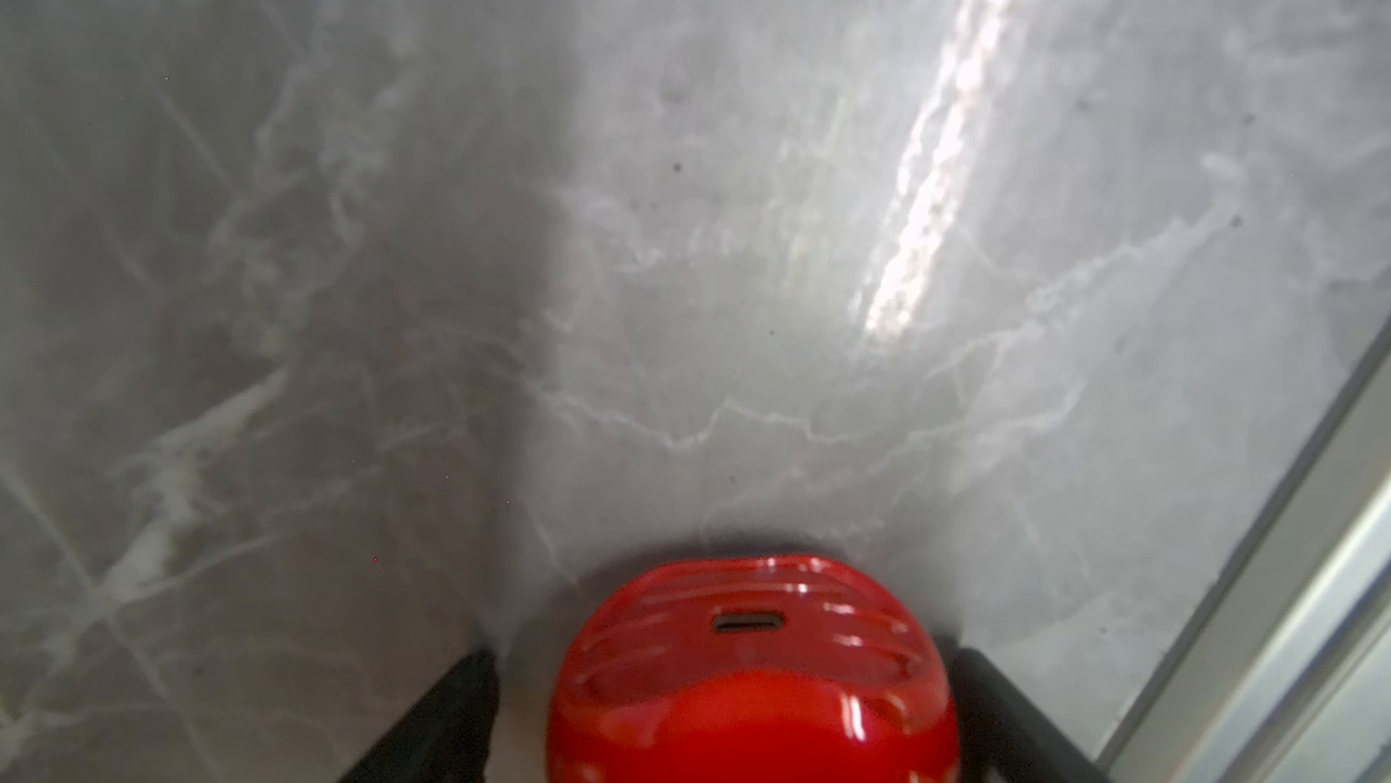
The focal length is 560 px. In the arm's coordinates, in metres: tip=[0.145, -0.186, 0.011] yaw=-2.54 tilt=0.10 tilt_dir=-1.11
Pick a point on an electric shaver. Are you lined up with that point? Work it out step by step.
Electric shaver: at (751, 705)
Spot straight below the gripper: (724, 672)
Offset right in the picture ≈ 0.002 m
Offset up in the picture ≈ 0.024 m (measured parallel to the ground, though from here the point appears below the landing spot)
Picture right, in the arm's axes = (cos(yaw), sin(yaw)) = (cos(-2.54), sin(-2.54)) = (-0.824, -0.566)
Picture up, in the arm's axes = (-sin(yaw), cos(yaw)) = (0.566, -0.824)
Move = offset right × picture right + offset up × picture up = 0.002 × (-0.824, -0.566) + 0.024 × (0.566, -0.824) = (0.012, -0.021) m
Goal = tip + move = (0.145, -0.186) + (0.012, -0.021) = (0.157, -0.207) m
Length of the move = √(0.012² + (-0.021)²) = 0.024 m
Lined up (within 0.02 m)? 0.024 ≥ 0.02, so no
